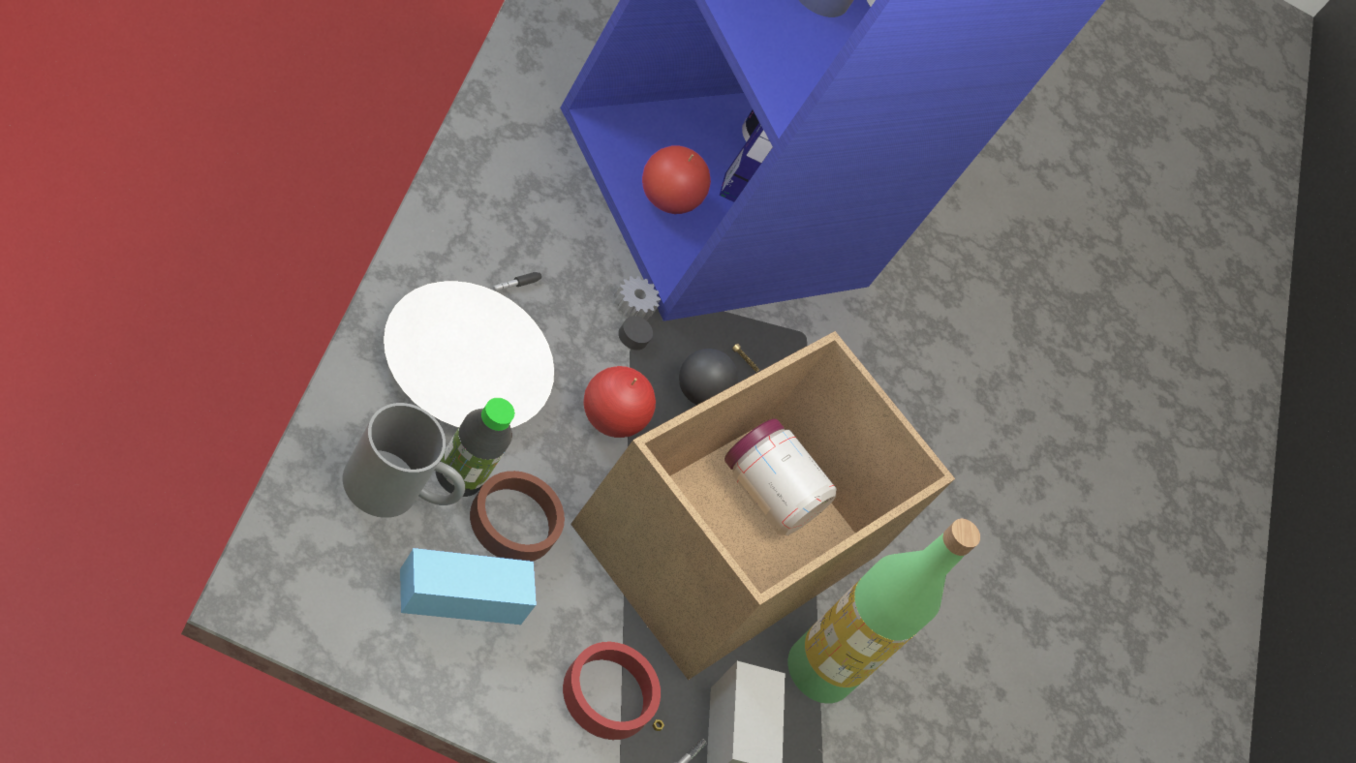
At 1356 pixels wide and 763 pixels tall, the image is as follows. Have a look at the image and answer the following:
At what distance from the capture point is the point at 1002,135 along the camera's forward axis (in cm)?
268.8

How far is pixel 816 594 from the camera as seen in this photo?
213.8 cm

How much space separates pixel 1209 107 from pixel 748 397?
115.4cm

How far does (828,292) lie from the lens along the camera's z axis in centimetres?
239.6

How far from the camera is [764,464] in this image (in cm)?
212.6

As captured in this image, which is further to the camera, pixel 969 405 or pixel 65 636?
pixel 65 636

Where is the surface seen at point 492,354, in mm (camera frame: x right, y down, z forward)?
(-197, -28, 2144)

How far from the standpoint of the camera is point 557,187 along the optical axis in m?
2.316

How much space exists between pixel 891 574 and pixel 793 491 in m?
0.213

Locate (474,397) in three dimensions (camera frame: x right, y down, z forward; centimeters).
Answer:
(-21.2, 1.7, 210.4)

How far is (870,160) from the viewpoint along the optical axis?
213.6cm

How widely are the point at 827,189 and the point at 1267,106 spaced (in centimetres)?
109.5

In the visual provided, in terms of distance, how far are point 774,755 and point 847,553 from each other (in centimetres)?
21.6

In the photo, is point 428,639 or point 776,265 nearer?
point 428,639

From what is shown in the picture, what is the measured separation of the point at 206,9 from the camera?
340.8cm

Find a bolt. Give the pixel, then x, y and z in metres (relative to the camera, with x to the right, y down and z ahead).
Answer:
(693, 751), at (0.015, 0.361, 1.973)

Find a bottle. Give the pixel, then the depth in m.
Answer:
[877, 617], 1.947 m

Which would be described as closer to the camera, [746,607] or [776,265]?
[746,607]

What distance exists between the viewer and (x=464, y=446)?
6.486 feet
